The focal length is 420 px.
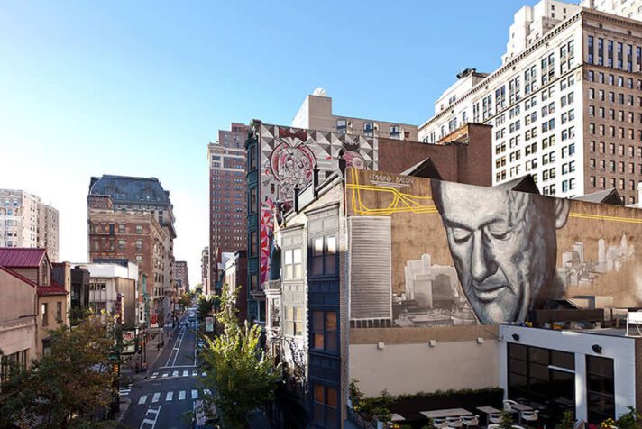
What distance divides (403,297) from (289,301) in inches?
299

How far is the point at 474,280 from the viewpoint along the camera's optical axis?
2090cm

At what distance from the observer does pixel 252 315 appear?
40.8 m

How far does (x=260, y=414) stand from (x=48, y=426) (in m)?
19.4

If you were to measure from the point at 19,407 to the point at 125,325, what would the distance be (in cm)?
3210

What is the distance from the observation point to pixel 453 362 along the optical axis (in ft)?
64.7

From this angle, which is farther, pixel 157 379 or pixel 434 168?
pixel 157 379

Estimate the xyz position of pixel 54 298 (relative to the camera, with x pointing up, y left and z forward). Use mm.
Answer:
(-6067, 19170, 29017)

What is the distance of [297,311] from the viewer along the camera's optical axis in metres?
23.3

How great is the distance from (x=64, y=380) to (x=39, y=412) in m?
1.46

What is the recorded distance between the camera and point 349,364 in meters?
18.1

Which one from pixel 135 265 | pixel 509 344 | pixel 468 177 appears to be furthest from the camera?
pixel 135 265

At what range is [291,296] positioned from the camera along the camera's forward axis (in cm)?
2401

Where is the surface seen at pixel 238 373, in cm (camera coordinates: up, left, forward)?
(-856, 444, 2201)

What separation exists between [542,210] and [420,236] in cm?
786

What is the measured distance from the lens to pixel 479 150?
40.8 metres

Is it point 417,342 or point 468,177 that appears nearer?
point 417,342

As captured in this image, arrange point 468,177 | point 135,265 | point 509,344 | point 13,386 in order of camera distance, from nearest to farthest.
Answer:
point 13,386 → point 509,344 → point 468,177 → point 135,265

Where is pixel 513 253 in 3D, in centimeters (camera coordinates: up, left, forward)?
(-205, -989, 2202)

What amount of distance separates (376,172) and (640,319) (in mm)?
11430

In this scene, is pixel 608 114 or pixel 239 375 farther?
pixel 608 114

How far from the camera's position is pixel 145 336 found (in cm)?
6391

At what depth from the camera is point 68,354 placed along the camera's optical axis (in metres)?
18.0
